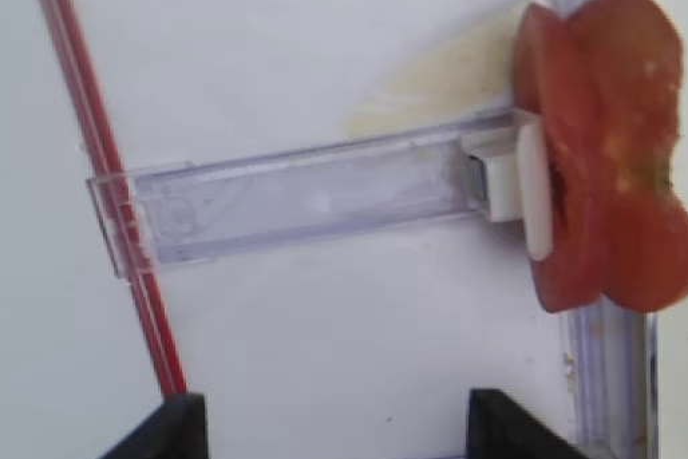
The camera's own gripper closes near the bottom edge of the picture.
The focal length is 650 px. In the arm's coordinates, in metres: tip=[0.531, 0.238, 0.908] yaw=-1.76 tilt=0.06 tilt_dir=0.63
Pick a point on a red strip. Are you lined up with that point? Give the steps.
Red strip: pixel (68, 40)
Where the gripper would land: (348, 244)
Offset right in the picture ~ -0.096 m
Offset up in the picture ~ 0.071 m
Picture right, in the arm's axes = (cos(yaw), sin(yaw)) = (cos(-1.76), sin(-1.76)) = (-0.188, -0.982)
Picture up, in the arm's axes = (-sin(yaw), cos(yaw)) = (0.982, -0.188)
Move = offset right * picture right + offset up * picture up = -0.096 * (-0.188, -0.982) + 0.071 * (0.982, -0.188) = (0.088, 0.081) m
Goal = tip + move = (0.531, 0.238) + (0.088, 0.081) = (0.619, 0.319) m
Length of the move = sqrt(0.088**2 + 0.081**2) = 0.120 m
Lined up (within 0.02 m)? 0.120 >= 0.02, so no
